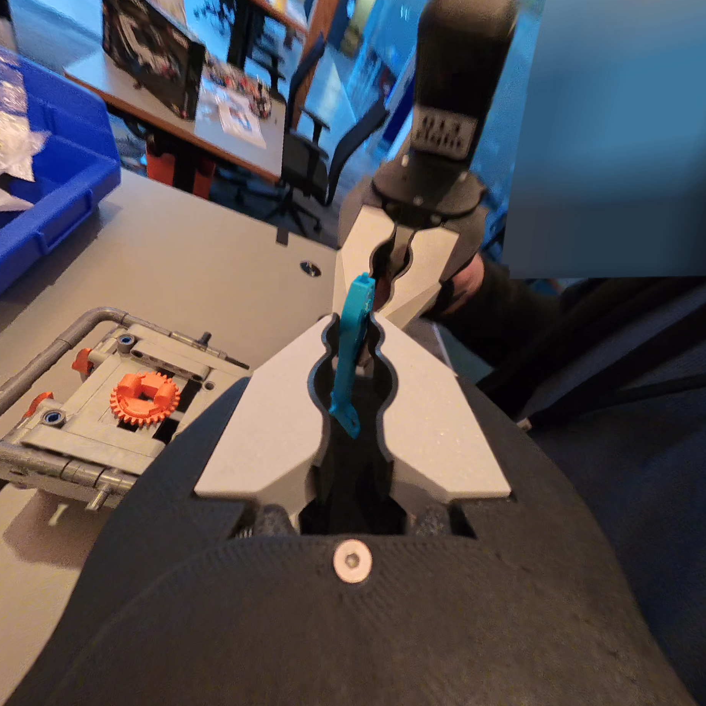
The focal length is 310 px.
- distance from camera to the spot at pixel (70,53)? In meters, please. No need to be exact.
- I'd say 2.28 meters.
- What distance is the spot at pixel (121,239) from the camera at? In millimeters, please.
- Looks like 331 millimeters.
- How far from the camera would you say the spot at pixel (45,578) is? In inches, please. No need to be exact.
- Roughly 7 inches.
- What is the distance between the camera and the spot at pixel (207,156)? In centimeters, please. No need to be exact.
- 132 centimeters, roughly.
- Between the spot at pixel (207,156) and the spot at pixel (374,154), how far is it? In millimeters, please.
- I get 4078 millimeters.
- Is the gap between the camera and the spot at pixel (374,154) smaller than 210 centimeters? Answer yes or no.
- No
